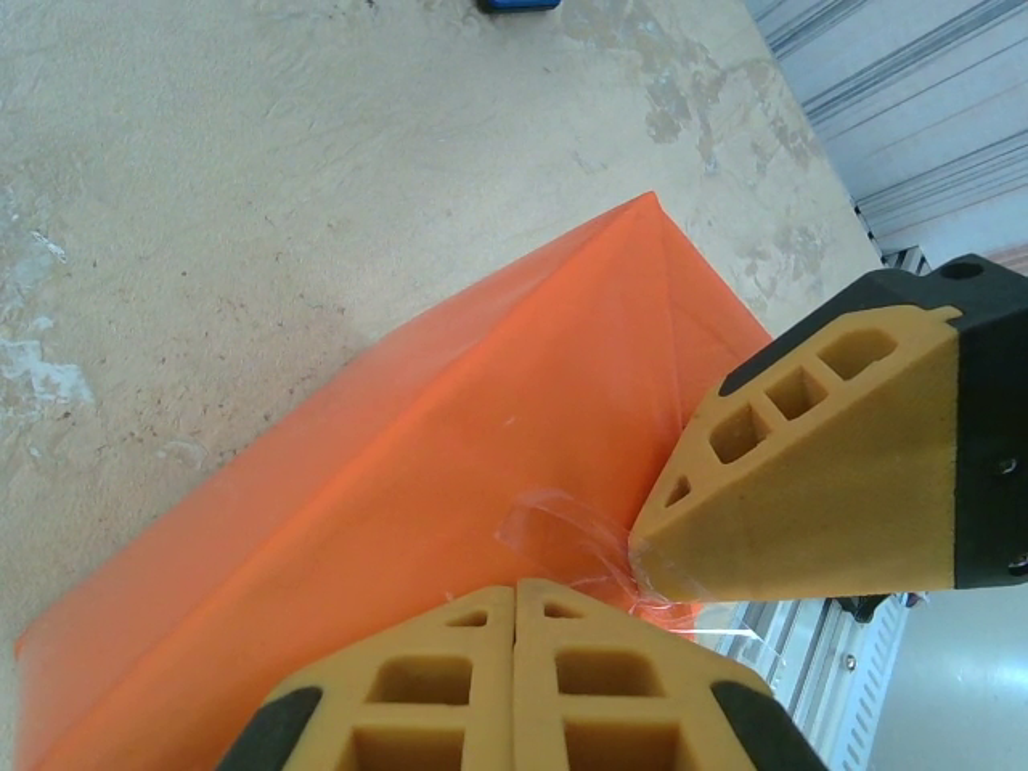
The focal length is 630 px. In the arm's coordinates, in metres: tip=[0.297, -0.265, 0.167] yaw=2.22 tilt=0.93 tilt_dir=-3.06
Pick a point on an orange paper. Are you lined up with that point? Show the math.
Orange paper: pixel (558, 376)
Where the gripper would land if it went straight down: (249, 581)
Gap right in the image ≈ 0.009 m
Gap up in the image ≈ 0.038 m
Image right, in the arm's axes = (cos(yaw), sin(yaw)) = (cos(2.22), sin(2.22)) = (-0.605, 0.797)
Image up, in the arm's axes = (-sin(yaw), cos(yaw)) = (-0.797, -0.605)
Move = gap right × image right + gap up × image up = 0.009 × (-0.605, 0.797) + 0.038 × (-0.797, -0.605) = (-0.036, -0.016) m
Goal = tip + move = (0.297, -0.265) + (-0.036, -0.016) = (0.261, -0.281) m
Distance to move = √((-0.036)² + (-0.016)²) = 0.039 m
Lined up (within 0.02 m)? 0.039 ≥ 0.02, so no
